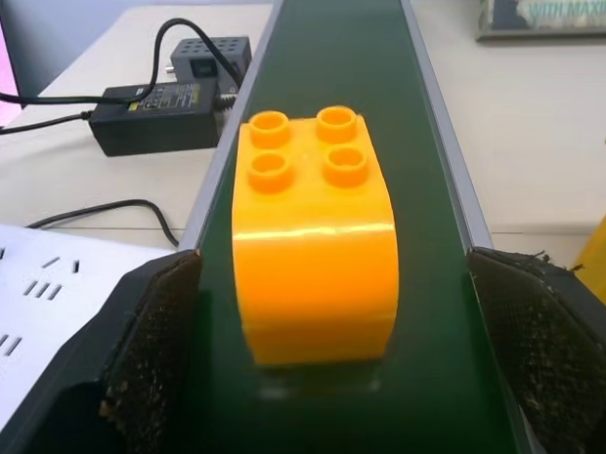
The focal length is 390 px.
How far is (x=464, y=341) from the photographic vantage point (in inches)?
3.64

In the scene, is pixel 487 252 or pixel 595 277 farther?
pixel 595 277

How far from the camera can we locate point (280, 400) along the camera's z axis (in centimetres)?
8.5

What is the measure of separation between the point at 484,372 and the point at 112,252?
6.31 inches

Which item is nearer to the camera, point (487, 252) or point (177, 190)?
point (487, 252)

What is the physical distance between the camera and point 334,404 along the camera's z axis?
8.4cm

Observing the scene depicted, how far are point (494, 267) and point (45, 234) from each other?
19.7cm

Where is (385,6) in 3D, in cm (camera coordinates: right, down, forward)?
(5.6, -15.1, 26.0)

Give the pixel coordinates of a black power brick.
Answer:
[156,118]

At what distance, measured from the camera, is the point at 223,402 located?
3.33 inches

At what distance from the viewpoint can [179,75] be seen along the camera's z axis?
0.322 m

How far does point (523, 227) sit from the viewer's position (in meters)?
0.204

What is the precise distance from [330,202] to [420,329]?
0.043 meters

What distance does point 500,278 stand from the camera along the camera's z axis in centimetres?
8.4

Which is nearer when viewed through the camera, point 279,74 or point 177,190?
point 279,74

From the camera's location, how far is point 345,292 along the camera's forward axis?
0.075 metres

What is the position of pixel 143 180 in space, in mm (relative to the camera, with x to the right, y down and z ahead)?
(-106, -31, 256)

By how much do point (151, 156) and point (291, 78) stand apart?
0.133 metres

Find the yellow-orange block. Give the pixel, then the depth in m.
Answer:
[316,239], 0.074 m
